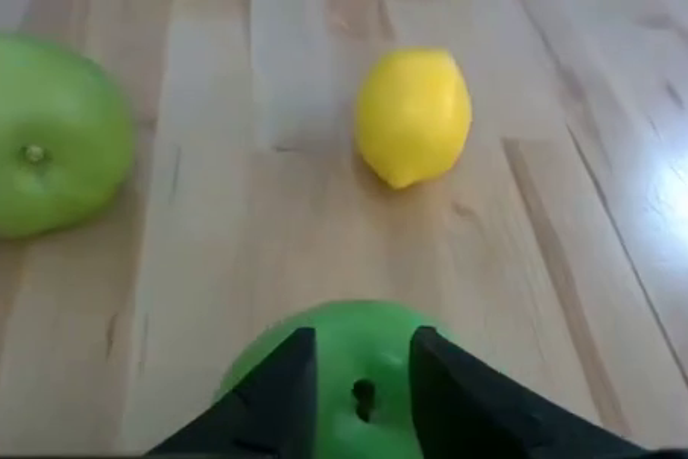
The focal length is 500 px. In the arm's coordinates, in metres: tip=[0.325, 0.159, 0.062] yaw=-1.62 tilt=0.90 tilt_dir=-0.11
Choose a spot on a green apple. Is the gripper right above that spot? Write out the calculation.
Green apple: pixel (3, 123)
Where the gripper would land: (376, 359)
Offset right in the image ≈ -0.115 m
Offset up in the image ≈ 0.085 m
Image right, in the arm's axes = (cos(yaw), sin(yaw)) = (cos(-1.62), sin(-1.62)) = (-0.049, -0.999)
Image up, in the arm's axes = (-sin(yaw), cos(yaw)) = (0.999, -0.049)
Move = offset right × image right + offset up × image up = -0.115 × (-0.049, -0.999) + 0.085 × (0.999, -0.049) = (0.091, 0.111) m
Goal = tip + move = (0.325, 0.159) + (0.091, 0.111) = (0.416, 0.270) m
Length of the move = √(0.091² + 0.111²) = 0.144 m
Lined up (within 0.02 m)? 0.144 ≥ 0.02, so no
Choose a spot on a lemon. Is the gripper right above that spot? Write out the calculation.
Lemon: pixel (412, 101)
Where the gripper would land: (376, 359)
Offset right in the image ≈ 0.027 m
Offset up in the image ≈ 0.126 m
Image right, in the arm's axes = (cos(yaw), sin(yaw)) = (cos(-1.62), sin(-1.62)) = (-0.049, -0.999)
Image up, in the arm's axes = (-sin(yaw), cos(yaw)) = (0.999, -0.049)
Move = offset right × image right + offset up × image up = 0.027 × (-0.049, -0.999) + 0.126 × (0.999, -0.049) = (0.125, -0.033) m
Goal = tip + move = (0.325, 0.159) + (0.125, -0.033) = (0.450, 0.126) m
Length of the move = √(0.125² + (-0.033)²) = 0.129 m
Lined up (within 0.02 m)? 0.129 ≥ 0.02, so no
